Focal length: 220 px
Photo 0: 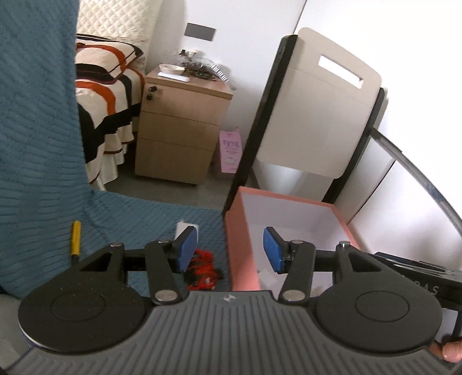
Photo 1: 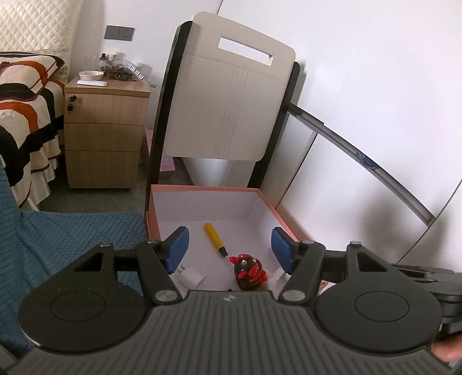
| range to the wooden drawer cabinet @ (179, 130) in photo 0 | 102.5 centimetres |
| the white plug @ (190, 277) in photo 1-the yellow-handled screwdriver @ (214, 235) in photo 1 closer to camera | the white plug |
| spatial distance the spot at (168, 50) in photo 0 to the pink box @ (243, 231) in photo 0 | 119.7 centimetres |
